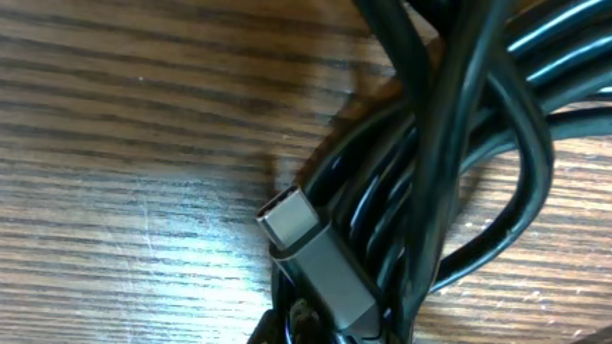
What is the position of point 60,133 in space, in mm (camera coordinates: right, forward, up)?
(-42, 76, 7)

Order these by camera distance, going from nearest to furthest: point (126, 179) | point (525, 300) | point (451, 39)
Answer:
point (451, 39) < point (126, 179) < point (525, 300)

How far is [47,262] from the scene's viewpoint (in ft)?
0.30

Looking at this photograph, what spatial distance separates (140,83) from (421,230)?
0.05 m

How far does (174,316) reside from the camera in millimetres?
103

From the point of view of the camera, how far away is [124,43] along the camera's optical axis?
6.9 cm

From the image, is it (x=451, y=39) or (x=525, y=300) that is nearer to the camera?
(x=451, y=39)

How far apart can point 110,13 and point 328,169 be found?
4.3 cm

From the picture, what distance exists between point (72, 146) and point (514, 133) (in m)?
0.07

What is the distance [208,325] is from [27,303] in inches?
1.59

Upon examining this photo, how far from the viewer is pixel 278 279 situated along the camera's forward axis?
0.304ft

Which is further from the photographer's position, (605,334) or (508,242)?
(605,334)

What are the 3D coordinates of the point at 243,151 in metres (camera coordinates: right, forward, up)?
(-0.011, 0.081, 0.004)

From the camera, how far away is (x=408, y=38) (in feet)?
0.21

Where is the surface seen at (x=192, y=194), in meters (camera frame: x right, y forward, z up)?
(-0.022, 0.085, -0.004)

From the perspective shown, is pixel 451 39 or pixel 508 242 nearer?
pixel 451 39

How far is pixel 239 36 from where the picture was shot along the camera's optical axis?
0.227 feet

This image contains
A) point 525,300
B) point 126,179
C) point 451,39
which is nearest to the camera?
point 451,39

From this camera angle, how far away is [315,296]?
3.21 inches

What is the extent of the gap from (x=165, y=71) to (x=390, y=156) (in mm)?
40

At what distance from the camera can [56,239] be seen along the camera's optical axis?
89 mm

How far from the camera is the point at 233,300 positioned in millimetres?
101

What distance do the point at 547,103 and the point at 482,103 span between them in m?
0.01
